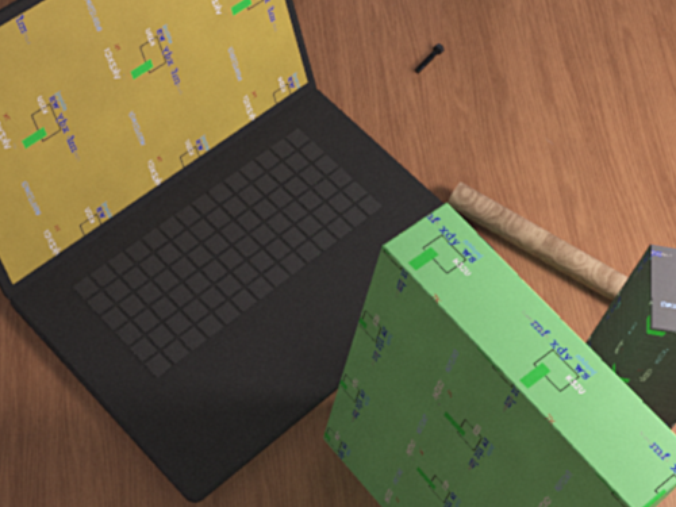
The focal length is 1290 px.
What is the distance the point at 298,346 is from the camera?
108.0 centimetres

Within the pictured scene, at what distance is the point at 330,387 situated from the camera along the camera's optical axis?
1.065 metres

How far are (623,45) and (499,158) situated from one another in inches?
7.95

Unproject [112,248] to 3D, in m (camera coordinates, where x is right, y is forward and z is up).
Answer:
(-0.194, 1.106, 0.005)

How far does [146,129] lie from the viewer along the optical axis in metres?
1.107

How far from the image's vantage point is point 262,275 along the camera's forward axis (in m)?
1.112

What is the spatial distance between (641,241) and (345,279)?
282 mm

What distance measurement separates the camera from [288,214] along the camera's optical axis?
3.760ft

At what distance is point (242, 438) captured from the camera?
3.383 ft

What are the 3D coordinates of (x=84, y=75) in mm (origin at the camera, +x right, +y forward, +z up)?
(-207, 1047, 146)

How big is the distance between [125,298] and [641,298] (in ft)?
1.385

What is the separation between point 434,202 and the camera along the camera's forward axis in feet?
3.852

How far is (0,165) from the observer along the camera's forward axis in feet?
3.349

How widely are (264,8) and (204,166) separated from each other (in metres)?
0.150

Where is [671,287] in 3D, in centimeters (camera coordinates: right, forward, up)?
(23.5, 92.7, -2.4)

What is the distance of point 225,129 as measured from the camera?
1166 millimetres
